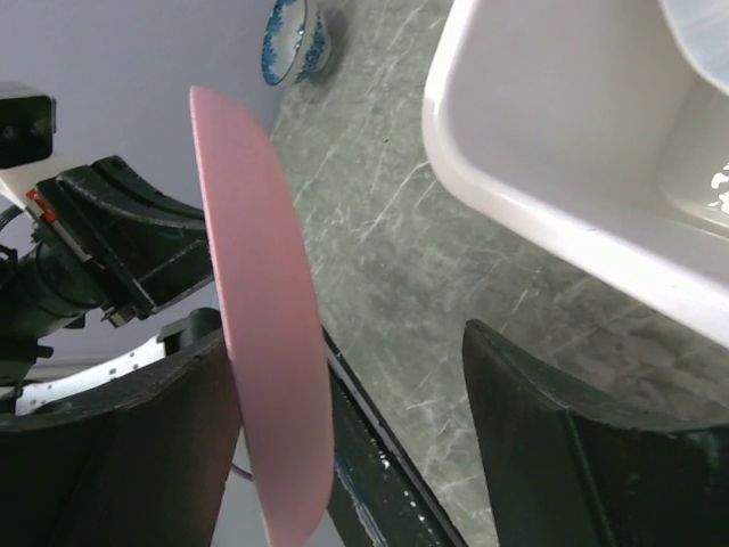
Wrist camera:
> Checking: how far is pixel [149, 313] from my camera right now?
28.6 centimeters
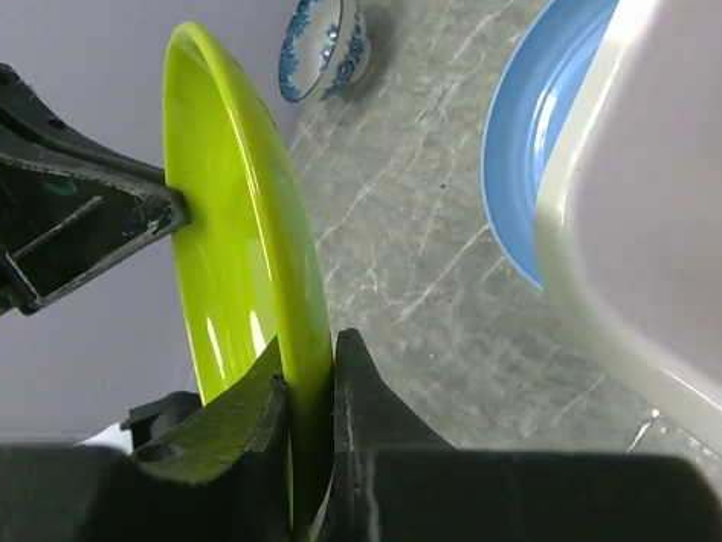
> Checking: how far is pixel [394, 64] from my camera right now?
53.6 centimeters
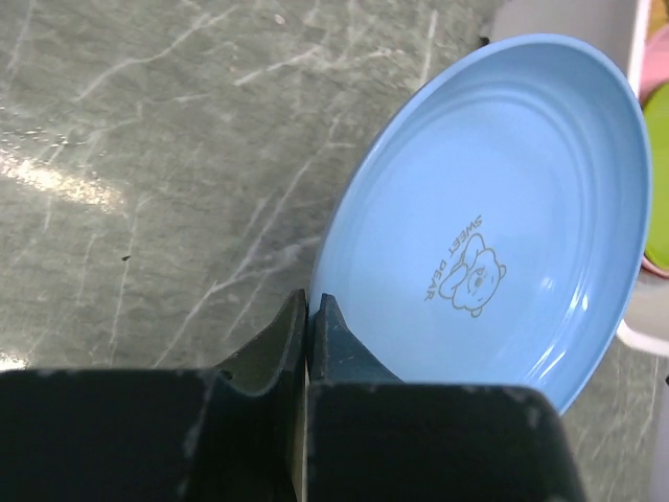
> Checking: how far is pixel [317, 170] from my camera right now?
33.2 centimeters
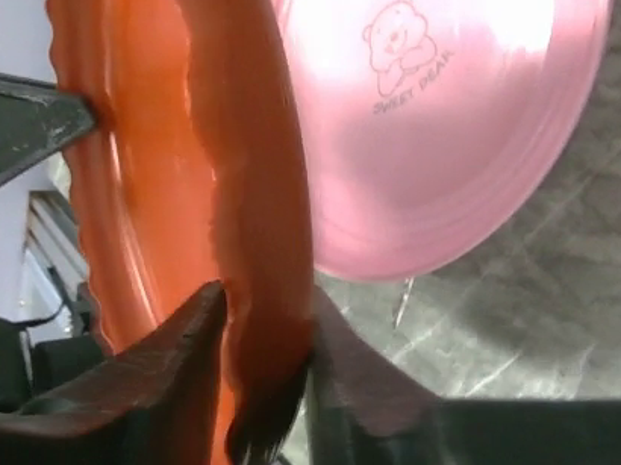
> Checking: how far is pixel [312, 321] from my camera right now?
11.5 centimeters
